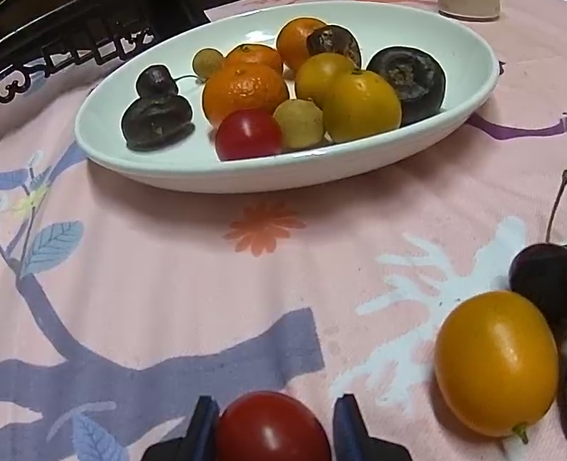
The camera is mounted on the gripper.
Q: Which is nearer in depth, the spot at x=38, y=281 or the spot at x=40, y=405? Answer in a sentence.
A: Between the spot at x=38, y=281 and the spot at x=40, y=405, the lens is nearest to the spot at x=40, y=405.
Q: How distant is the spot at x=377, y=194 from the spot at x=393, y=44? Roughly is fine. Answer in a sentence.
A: The segment joining the spot at x=393, y=44 and the spot at x=377, y=194 has a length of 0.17 m.
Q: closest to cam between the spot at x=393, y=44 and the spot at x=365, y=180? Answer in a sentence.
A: Between the spot at x=393, y=44 and the spot at x=365, y=180, the one that comes first in depth is the spot at x=365, y=180.
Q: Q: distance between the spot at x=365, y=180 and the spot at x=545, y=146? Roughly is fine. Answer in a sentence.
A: From the spot at x=365, y=180 to the spot at x=545, y=146 it is 0.11 m.
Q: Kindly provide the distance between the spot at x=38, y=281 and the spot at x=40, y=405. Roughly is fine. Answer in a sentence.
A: A string stretched from the spot at x=38, y=281 to the spot at x=40, y=405 would measure 0.07 m.
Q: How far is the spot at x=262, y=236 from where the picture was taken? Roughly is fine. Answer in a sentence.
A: The z-distance from the camera to the spot at x=262, y=236 is 0.18 m.
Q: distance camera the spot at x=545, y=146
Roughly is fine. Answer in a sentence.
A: The distance from the camera to the spot at x=545, y=146 is 0.20 m.
